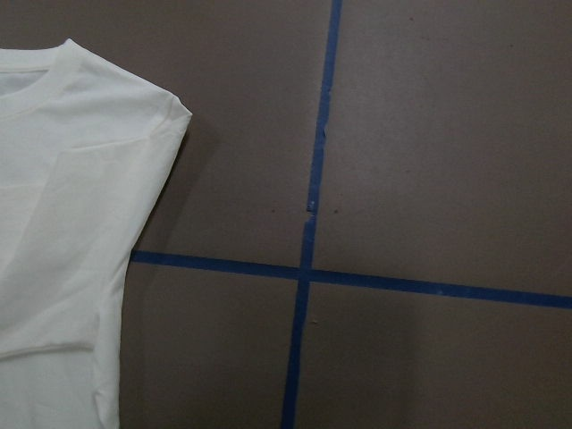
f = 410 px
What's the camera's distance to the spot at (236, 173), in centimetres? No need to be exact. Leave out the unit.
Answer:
37
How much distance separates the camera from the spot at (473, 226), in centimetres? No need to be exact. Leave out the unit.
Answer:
35
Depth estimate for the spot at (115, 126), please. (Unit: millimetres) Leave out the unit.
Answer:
384
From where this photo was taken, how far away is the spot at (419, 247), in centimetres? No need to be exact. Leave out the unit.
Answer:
35
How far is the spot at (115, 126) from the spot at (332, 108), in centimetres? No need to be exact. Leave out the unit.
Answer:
20
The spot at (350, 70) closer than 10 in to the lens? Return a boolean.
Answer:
false
